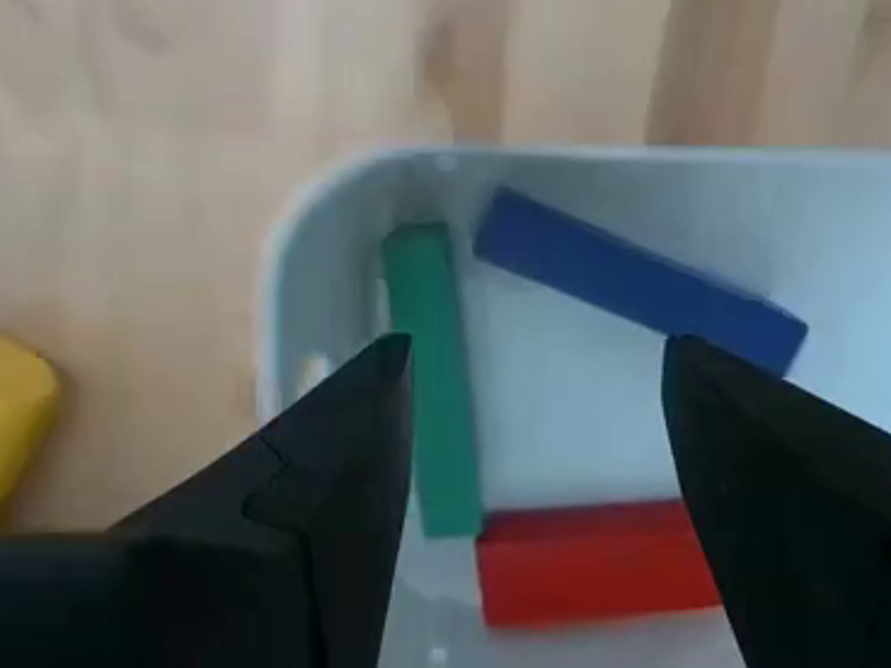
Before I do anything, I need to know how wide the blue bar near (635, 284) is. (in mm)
17 millimetres
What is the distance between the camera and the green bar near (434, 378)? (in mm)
195 millimetres
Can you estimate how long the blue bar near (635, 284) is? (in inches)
3.4 inches
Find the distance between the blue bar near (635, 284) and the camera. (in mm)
194 millimetres
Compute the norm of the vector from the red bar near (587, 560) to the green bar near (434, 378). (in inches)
2.4 inches
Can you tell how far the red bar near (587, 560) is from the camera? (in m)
0.197 metres
